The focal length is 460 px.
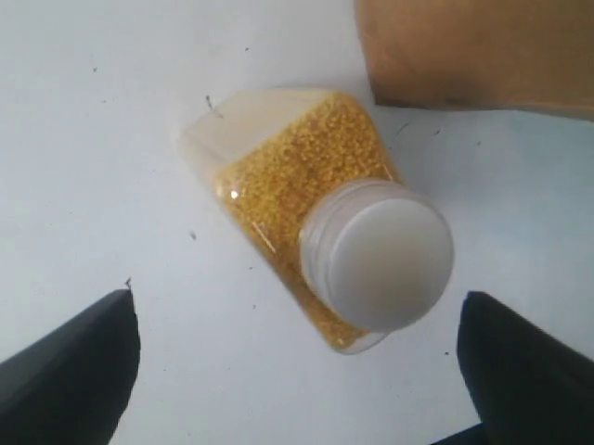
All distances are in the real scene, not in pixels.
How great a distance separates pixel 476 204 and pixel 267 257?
9.12 inches

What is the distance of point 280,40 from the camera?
0.259 m

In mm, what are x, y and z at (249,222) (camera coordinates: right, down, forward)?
(-14, 6, 136)

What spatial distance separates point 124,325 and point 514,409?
0.283ft

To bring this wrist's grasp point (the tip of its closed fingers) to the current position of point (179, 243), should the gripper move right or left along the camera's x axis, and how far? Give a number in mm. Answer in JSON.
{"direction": "left", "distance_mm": 68}

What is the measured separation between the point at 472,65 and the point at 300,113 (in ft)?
0.267

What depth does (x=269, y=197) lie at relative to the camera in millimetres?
134

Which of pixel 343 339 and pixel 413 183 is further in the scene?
pixel 413 183

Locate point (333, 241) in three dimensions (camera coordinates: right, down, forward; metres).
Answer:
(0.010, 0.010, 0.115)

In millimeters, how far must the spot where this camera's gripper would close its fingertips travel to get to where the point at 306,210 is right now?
33

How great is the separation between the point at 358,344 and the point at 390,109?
177mm

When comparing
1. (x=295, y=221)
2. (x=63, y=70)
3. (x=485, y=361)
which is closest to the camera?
(x=485, y=361)

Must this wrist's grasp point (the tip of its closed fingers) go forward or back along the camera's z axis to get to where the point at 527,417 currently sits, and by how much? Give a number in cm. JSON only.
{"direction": "back", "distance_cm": 3.1}

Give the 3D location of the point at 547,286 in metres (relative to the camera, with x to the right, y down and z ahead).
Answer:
(0.198, 0.067, 0.363)

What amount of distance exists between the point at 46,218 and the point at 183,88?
0.097 m

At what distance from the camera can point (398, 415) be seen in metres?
0.334

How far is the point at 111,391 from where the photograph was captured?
102 mm

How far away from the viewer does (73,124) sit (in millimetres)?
232

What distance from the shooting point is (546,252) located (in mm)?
357

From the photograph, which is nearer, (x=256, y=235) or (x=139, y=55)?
(x=256, y=235)

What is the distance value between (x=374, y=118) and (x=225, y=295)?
0.143 metres

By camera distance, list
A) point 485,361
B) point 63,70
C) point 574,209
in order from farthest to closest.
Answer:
point 574,209
point 63,70
point 485,361

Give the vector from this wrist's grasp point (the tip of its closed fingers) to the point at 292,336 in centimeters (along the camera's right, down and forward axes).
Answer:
(-0.3, 5.5, 17.5)

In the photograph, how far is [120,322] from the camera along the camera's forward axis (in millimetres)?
104

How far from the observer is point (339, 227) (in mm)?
115

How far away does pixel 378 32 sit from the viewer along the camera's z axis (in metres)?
0.234

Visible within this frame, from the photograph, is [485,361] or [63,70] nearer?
[485,361]
